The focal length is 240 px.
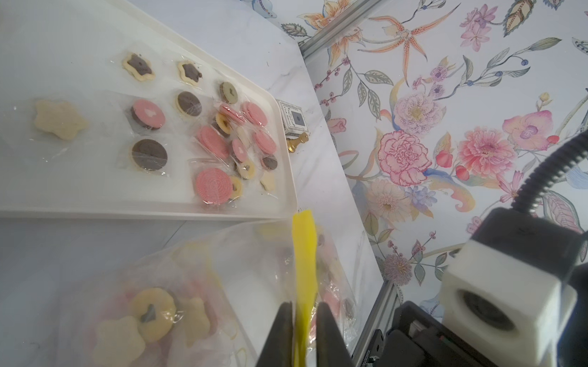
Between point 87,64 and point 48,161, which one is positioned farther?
point 87,64

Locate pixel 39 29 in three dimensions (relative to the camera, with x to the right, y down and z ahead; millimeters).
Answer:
(-213, -122, 211)

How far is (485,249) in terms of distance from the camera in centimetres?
8.7

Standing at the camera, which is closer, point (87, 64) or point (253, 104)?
point (87, 64)

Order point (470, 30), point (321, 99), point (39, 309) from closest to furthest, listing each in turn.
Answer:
1. point (39, 309)
2. point (470, 30)
3. point (321, 99)

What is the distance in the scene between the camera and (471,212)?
58.9 centimetres

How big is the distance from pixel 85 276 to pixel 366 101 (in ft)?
2.318

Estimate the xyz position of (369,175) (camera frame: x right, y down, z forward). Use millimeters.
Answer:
(234, -23, 721)

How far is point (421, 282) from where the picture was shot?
0.667 m

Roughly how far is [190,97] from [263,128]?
126 millimetres

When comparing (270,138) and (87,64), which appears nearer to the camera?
(87,64)

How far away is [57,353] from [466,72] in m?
0.797

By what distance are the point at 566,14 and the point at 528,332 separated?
735mm

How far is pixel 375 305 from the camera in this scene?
57.3cm

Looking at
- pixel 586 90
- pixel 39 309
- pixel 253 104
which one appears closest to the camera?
pixel 39 309

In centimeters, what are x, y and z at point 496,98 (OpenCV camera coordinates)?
(48.2, -18.9, 54.1)

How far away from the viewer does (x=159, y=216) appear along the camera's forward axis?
23.2 cm

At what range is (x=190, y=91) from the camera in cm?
31.8

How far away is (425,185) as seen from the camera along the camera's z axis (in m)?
0.640

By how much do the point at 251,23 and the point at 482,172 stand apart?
637 millimetres

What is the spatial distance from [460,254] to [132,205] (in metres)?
0.249

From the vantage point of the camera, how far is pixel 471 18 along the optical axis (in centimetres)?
55.3

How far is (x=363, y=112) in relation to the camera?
714mm
